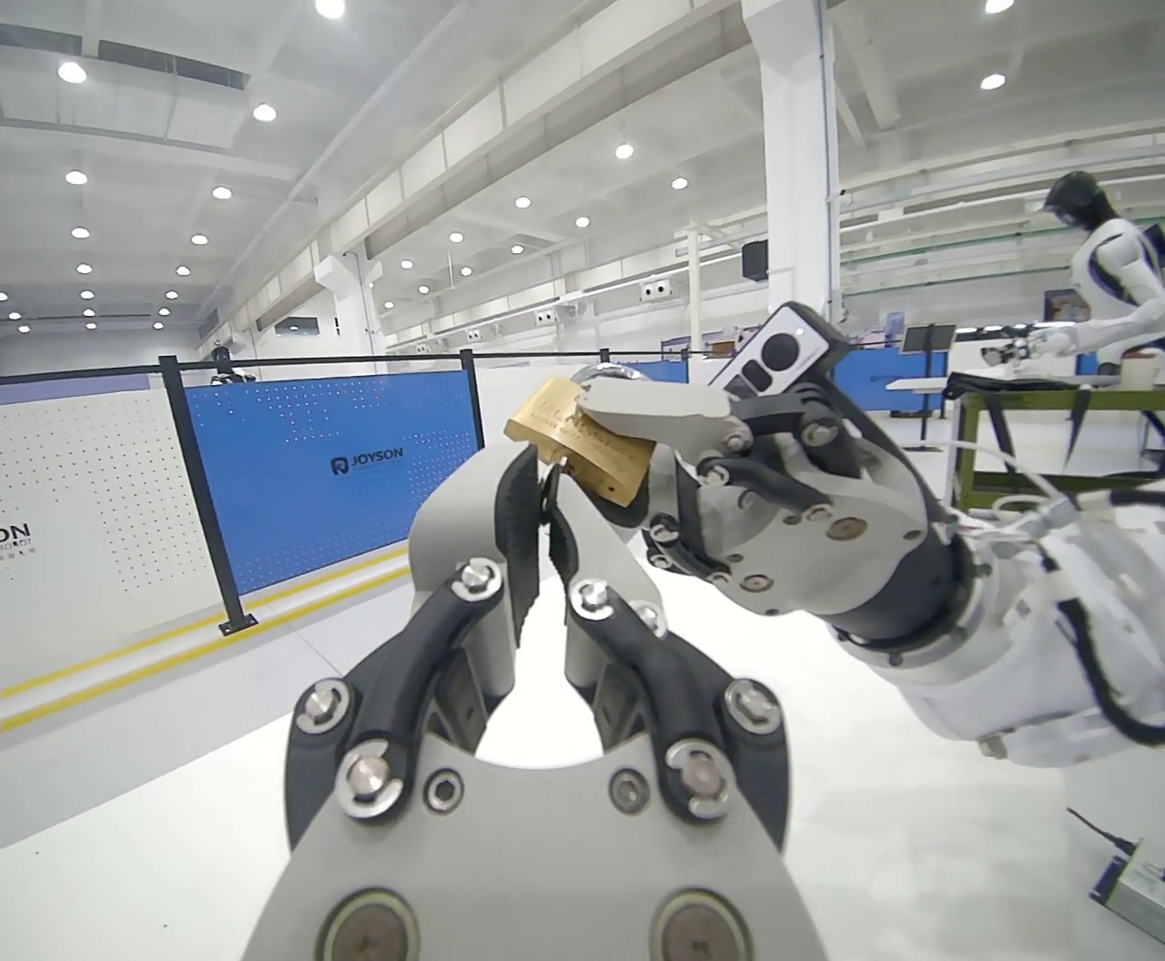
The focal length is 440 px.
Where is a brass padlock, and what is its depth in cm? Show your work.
Pixel: (608, 465)
Endpoints: (528, 400), (642, 480)
Apparent size = √((642 - 528)² + (480 - 400)²) = 139 px
Physical size ≈ 4.4 cm
Distance from the camera = focal length · physical size / apparent size = 440 · 4.4 / 139 = 13.9 cm
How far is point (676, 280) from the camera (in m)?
5.925
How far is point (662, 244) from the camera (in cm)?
571.6
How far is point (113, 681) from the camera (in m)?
1.441
